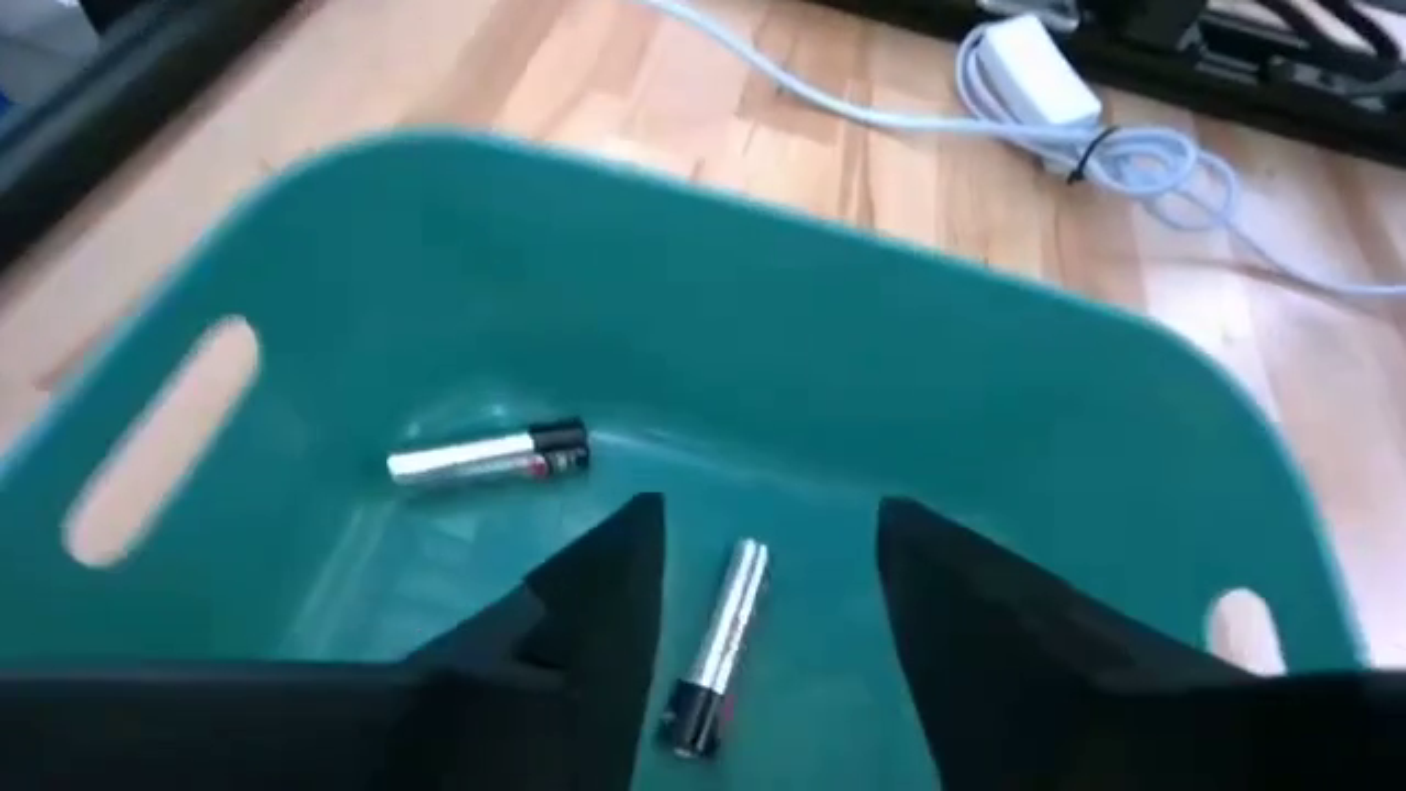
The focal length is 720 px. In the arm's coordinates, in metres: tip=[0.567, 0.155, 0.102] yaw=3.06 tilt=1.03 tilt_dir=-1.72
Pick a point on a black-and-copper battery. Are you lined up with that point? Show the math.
Black-and-copper battery: pixel (690, 726)
Spot straight below the gripper: (725, 664)
Gap right in the image ≈ -0.008 m
Gap up in the image ≈ -0.013 m
Image right, in the arm's axes = (cos(yaw), sin(yaw)) = (cos(3.06), sin(3.06)) = (-0.997, 0.082)
Image up, in the arm's axes = (-sin(yaw), cos(yaw)) = (-0.082, -0.997)
Move = gap right · image right + gap up · image up = -0.008 · (-0.997, 0.082) + (-0.013) · (-0.082, -0.997) = (0.009, 0.012) m
Goal = tip + move = (0.567, 0.155) + (0.009, 0.012) = (0.576, 0.167) m
Distance to move = √(0.009² + 0.012²) = 0.015 m
Lined up (within 0.02 m)? 0.015 < 0.02, so yes
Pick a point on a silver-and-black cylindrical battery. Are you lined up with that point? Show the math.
Silver-and-black cylindrical battery: pixel (543, 451)
Spot straight below the gripper: (725, 664)
Gap right in the image ≈ -0.046 m
Gap up in the image ≈ 0.047 m
Image right, in the arm's axes = (cos(yaw), sin(yaw)) = (cos(3.06), sin(3.06)) = (-0.997, 0.082)
Image up, in the arm's axes = (-sin(yaw), cos(yaw)) = (-0.082, -0.997)
Move = gap right · image right + gap up · image up = -0.046 · (-0.997, 0.082) + 0.047 · (-0.082, -0.997) = (0.042, -0.051) m
Goal = tip + move = (0.567, 0.155) + (0.042, -0.051) = (0.609, 0.104) m
Distance to move = √(0.042² + (-0.051)²) = 0.066 m
Lined up (within 0.02 m)? 0.066 ≥ 0.02, so no
